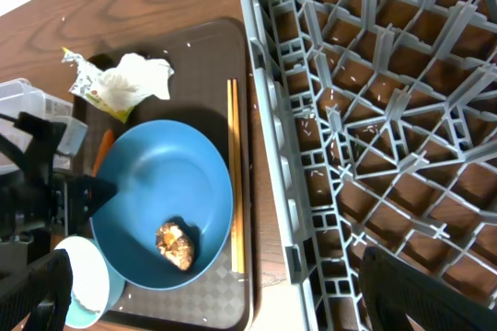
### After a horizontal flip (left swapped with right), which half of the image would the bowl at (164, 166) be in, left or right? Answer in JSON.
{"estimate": "right"}

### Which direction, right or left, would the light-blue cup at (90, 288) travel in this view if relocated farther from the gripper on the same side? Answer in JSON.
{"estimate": "left"}

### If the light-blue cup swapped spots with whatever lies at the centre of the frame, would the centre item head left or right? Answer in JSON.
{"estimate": "left"}

